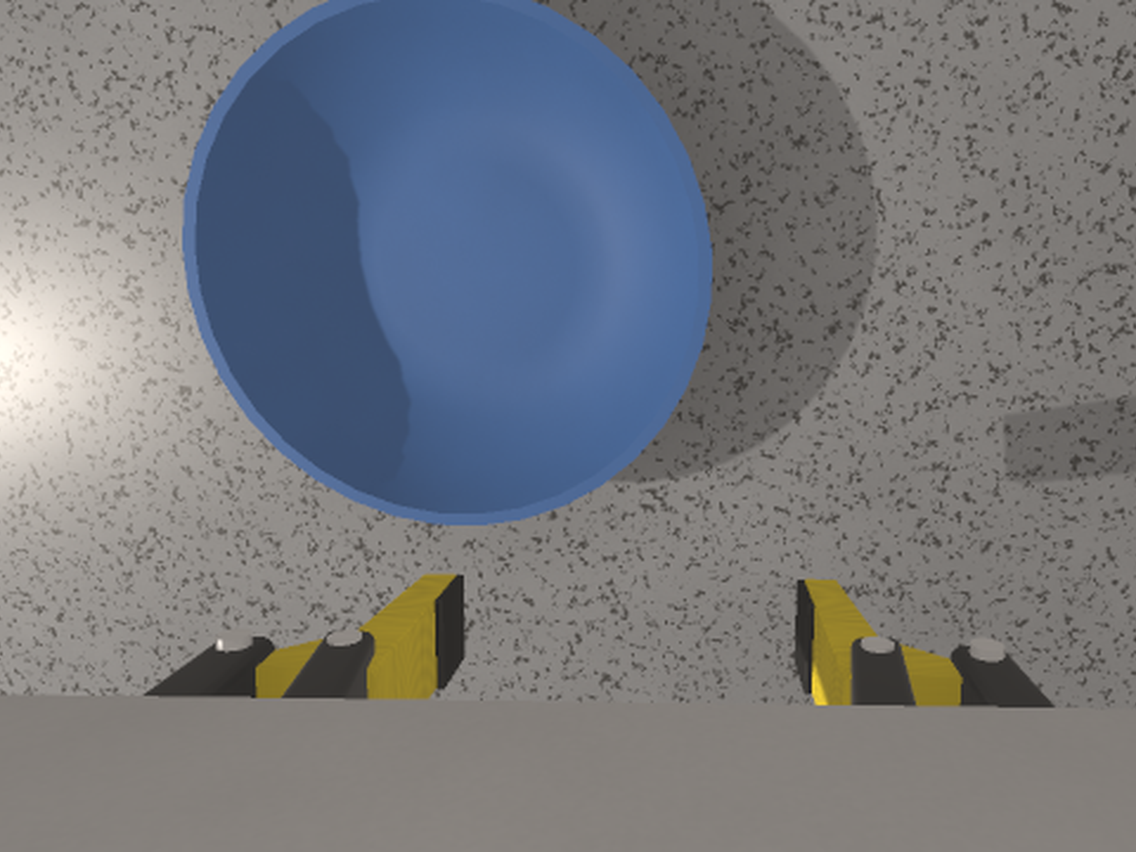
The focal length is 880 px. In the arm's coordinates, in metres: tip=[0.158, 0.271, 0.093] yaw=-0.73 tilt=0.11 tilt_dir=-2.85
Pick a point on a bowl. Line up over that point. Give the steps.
Bowl: pixel (448, 256)
Spot straight below the gripper: (667, 486)
Offset right in the picture ≈ -0.055 m
Offset up in the picture ≈ 0.060 m
Picture right, in the arm's axes = (cos(yaw), sin(yaw)) = (cos(-0.73), sin(-0.73)) = (0.745, -0.667)
Picture up, in the arm's axes = (-sin(yaw), cos(yaw)) = (0.667, 0.745)
Move = offset right · picture right + offset up · picture up = -0.055 · (0.745, -0.667) + 0.060 · (0.667, 0.745) = (-0.001, 0.081) m
Goal = tip + move = (0.158, 0.271) + (-0.001, 0.081) = (0.157, 0.352) m
Distance to move = √((-0.001)² + 0.081²) = 0.081 m
Lined up before the move (within 0.02 m)? 0.081 ≥ 0.02, so no
